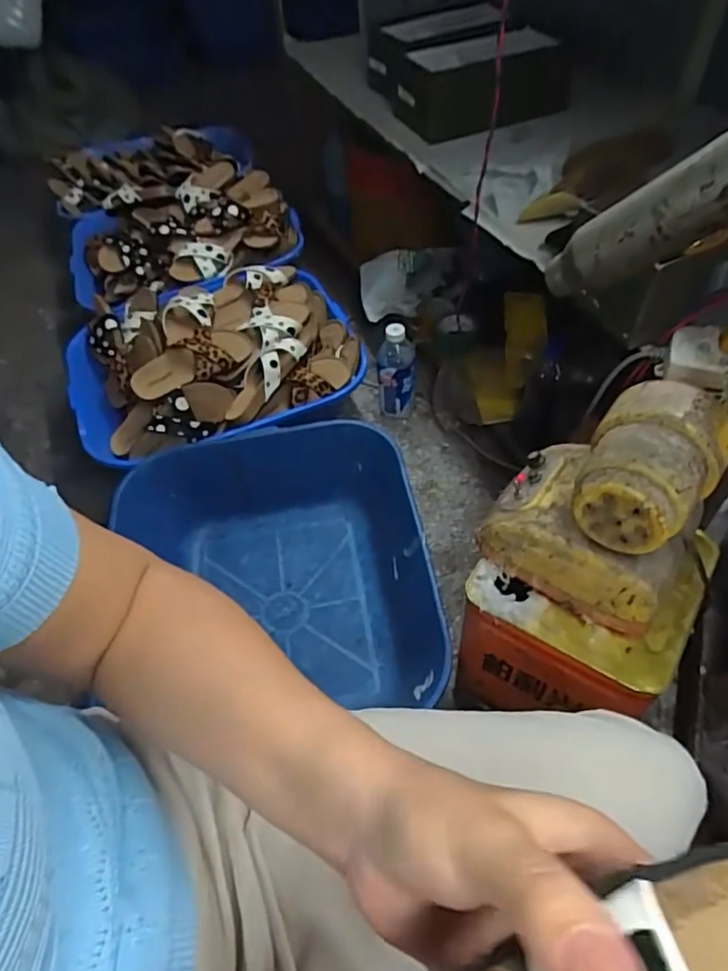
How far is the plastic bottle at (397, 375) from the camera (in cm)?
126.0
